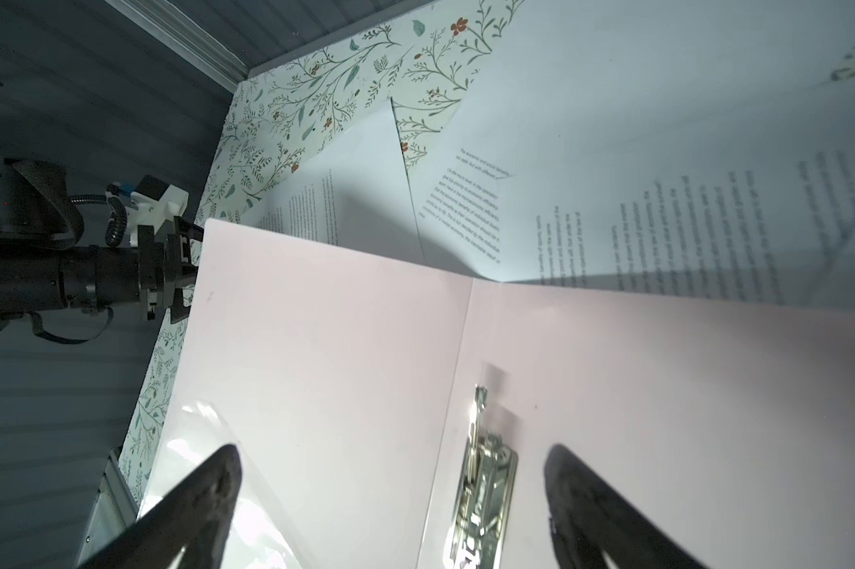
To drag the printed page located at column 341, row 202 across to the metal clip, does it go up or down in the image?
down
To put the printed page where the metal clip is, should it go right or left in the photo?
right
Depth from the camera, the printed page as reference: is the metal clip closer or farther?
closer
